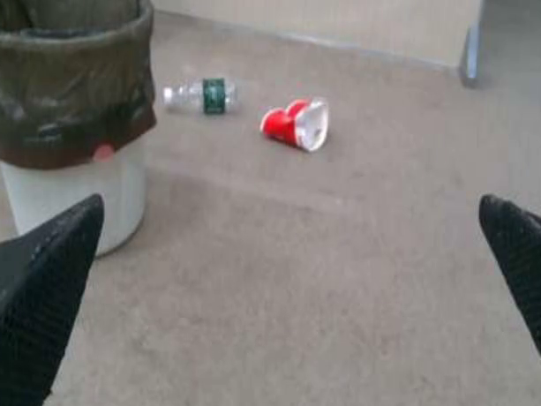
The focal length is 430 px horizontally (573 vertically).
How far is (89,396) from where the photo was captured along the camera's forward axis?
0.45m

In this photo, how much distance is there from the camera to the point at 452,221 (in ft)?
2.58

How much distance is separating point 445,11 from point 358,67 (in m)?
0.35

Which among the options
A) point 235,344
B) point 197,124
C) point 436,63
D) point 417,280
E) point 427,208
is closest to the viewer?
point 235,344

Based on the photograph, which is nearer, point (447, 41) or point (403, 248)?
point (403, 248)

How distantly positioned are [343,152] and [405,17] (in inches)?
29.41

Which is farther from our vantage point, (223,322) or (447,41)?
(447,41)

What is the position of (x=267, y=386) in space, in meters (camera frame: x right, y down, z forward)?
(-0.003, 0.153, 0.481)

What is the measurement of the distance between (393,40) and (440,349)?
116.4cm

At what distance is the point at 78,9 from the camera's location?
69.1 cm

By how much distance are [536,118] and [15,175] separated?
124.2 cm

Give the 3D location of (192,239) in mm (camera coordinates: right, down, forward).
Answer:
(-121, 43, 669)

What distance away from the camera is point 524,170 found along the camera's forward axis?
0.95m

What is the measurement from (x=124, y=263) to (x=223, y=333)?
17.8 centimetres

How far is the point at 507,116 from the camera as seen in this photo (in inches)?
46.56

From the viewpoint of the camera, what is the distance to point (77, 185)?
0.57 metres

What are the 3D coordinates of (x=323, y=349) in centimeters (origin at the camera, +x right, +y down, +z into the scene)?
(6.4, 13.3, 52.8)

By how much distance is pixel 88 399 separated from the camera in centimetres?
44.6

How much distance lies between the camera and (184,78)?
1.19 metres

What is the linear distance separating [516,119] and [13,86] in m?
1.17

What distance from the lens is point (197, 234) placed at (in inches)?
26.70

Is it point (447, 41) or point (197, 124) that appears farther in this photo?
point (447, 41)

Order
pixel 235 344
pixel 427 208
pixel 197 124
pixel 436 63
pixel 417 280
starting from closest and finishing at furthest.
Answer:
1. pixel 235 344
2. pixel 417 280
3. pixel 427 208
4. pixel 197 124
5. pixel 436 63
